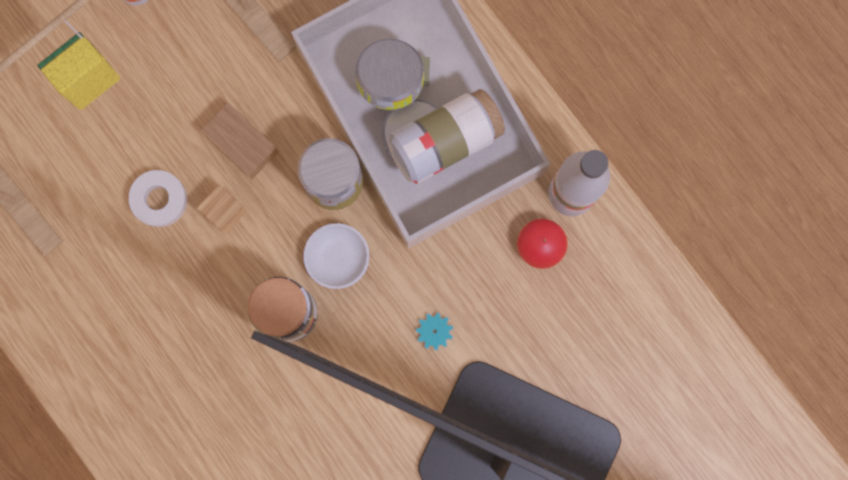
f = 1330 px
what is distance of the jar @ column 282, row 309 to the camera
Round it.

about 1.5 m

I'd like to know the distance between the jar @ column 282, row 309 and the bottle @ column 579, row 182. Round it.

about 0.4 m

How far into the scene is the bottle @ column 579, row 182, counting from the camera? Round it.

about 1.5 m

